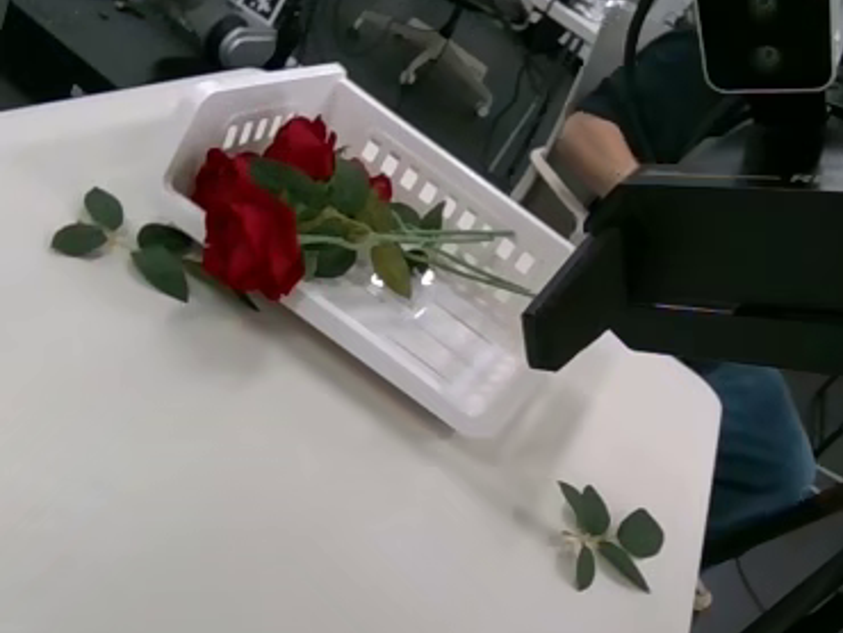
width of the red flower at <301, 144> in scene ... 5.1 cm
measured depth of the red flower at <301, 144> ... 76.3 cm
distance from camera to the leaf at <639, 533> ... 79.5 cm
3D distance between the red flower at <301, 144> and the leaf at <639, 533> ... 44.8 cm
